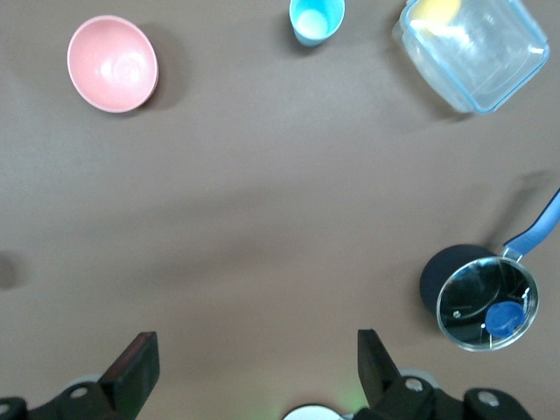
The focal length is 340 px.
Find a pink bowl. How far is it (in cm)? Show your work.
Position in the image: (113, 63)
Opposite edges: (81, 96), (143, 33)
Span in pixels = √((143 − 81)² + (96 − 33)²) = 88 px
Real span ≈ 13.6 cm
Depth = focal length × real span / span in pixels = 340 × 13.6 / 88 = 52.5 cm
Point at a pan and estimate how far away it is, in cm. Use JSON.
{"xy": [479, 297], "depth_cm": 59.9}
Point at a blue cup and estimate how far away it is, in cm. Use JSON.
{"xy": [316, 19], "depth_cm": 54.0}
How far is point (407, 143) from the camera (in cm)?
58.5
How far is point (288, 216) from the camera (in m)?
0.612
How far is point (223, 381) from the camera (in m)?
0.688
